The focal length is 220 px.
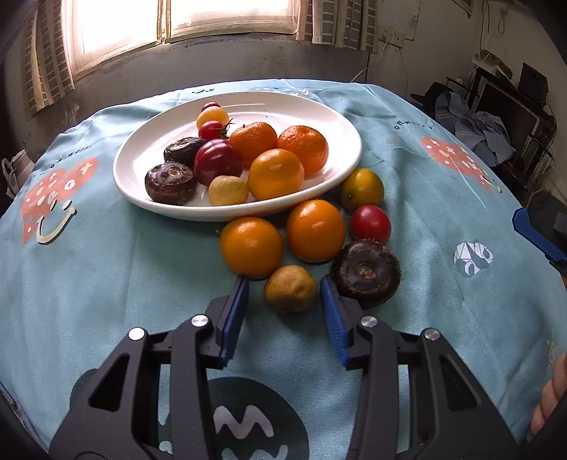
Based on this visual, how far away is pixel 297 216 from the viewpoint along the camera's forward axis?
132 millimetres

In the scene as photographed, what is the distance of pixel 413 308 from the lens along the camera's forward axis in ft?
0.39

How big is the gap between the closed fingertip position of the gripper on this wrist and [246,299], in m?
0.03

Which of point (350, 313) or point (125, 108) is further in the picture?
point (125, 108)

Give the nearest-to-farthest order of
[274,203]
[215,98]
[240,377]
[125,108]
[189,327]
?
[189,327]
[240,377]
[274,203]
[215,98]
[125,108]

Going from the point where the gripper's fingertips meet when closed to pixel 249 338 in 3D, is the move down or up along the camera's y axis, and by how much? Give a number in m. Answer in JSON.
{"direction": "down", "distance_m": 0.028}

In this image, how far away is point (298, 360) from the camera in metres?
0.10

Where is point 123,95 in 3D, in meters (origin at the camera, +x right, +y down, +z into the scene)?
(-0.724, -0.585, 0.650)

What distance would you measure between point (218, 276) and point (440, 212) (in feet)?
0.65

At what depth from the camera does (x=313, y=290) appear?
0.370ft

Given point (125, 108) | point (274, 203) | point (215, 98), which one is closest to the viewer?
point (274, 203)

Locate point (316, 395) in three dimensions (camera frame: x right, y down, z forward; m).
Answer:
(0.018, 0.090, 0.088)

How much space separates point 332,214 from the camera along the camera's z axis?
0.423 feet

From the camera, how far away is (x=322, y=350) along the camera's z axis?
0.10m

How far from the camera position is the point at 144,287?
0.12m

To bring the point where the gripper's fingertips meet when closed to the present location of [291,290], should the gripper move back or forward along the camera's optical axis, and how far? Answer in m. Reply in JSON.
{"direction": "back", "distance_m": 0.022}

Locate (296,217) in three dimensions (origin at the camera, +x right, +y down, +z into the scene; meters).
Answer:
(0.008, -0.005, 0.132)

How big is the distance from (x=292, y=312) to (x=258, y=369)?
39 millimetres

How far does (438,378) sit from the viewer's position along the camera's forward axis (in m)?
0.04

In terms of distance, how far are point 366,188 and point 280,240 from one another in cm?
8.0

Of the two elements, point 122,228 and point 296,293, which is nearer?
point 296,293

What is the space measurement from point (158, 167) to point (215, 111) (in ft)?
0.36

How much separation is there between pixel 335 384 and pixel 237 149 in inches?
7.28

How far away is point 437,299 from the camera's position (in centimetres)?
11.9

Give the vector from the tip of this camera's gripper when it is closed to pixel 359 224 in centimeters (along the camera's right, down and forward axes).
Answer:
(5.2, -3.5, 1.2)

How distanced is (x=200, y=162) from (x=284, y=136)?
7.2cm

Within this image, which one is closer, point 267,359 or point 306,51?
point 267,359
